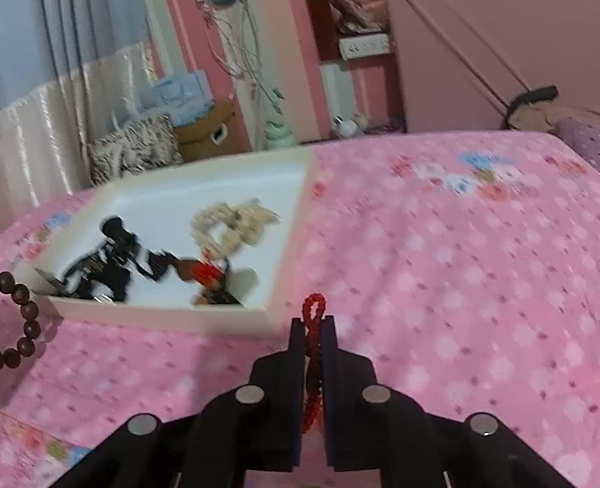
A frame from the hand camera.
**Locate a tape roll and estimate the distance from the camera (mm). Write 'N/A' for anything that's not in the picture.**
N/A

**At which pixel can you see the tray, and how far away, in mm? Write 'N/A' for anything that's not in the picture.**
<173, 314>, 246 mm

